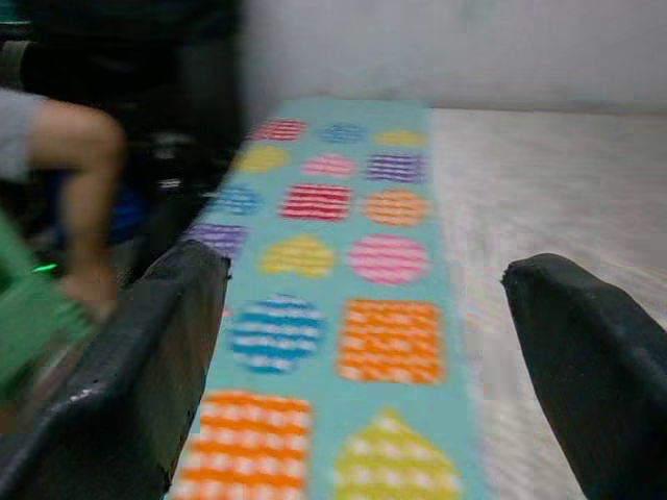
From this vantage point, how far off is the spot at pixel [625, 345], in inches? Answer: Depth: 2.5 inches.
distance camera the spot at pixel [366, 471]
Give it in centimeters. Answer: The depth is 44.3 centimeters.
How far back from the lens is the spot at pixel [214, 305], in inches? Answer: 3.7 inches or so.
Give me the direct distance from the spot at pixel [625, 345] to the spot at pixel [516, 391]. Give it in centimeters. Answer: About 51.7 centimeters.
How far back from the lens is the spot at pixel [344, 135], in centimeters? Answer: Approximately 111.8 centimeters.
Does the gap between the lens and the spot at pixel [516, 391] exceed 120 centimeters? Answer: No
